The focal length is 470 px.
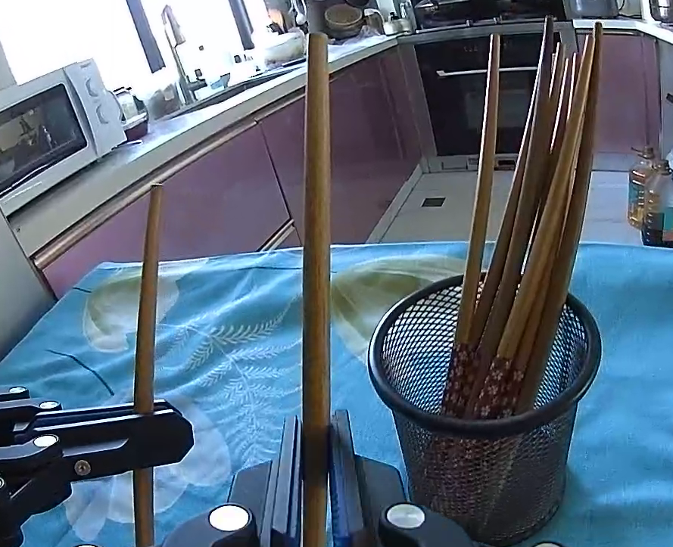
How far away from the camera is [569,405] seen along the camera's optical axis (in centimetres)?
13.3

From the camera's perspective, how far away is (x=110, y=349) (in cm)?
41.2

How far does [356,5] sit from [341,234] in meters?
1.78

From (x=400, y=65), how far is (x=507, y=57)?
0.56m

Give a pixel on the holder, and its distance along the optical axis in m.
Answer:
[490,458], 0.145 m

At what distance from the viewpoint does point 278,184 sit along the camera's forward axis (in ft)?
4.20

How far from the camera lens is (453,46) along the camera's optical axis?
6.967 feet

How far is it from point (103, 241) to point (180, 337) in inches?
19.15

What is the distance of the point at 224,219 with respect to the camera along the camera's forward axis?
1069 millimetres

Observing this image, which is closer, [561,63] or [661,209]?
[561,63]

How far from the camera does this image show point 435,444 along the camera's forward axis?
149mm

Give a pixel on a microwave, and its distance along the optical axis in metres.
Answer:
[43,132], 0.831 metres

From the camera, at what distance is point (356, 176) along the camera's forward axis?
1.77 metres

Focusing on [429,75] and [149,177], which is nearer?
[149,177]

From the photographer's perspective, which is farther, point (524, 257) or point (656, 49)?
point (656, 49)

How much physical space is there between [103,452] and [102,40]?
6.003ft

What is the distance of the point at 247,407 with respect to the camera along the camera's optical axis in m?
0.31

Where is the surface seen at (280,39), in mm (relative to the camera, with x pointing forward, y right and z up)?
(2040, -252, 1137)

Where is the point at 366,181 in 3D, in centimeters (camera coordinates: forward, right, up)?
(188.2, 12.5, 37.8)
